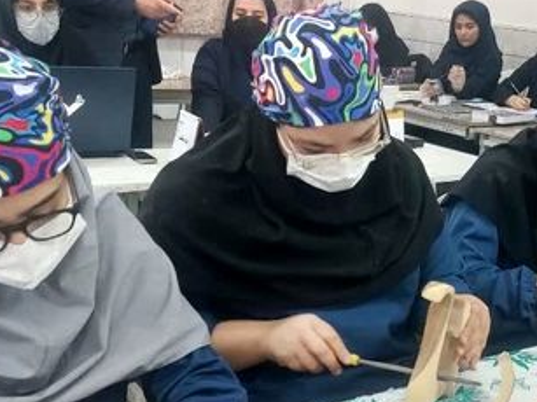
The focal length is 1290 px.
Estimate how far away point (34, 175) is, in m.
1.419
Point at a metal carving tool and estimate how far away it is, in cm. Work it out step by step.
Position in the image: (408, 371)
Edge pixels: (350, 360), (481, 385)
Size in pixels = sqrt((481 - 350)**2 + (385 - 360)**2) = 133 px
Actual size ~ 16.5 cm
Distance from the camera = focal length * actual size / size in pixels = 1290 * 16.5 / 133 = 160.0 cm
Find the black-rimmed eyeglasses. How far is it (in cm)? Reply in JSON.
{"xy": [4, 235], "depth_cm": 143.0}
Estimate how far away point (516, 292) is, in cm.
204.3
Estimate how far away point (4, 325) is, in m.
1.465
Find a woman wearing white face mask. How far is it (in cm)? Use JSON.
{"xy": [308, 224], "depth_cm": 184.4}
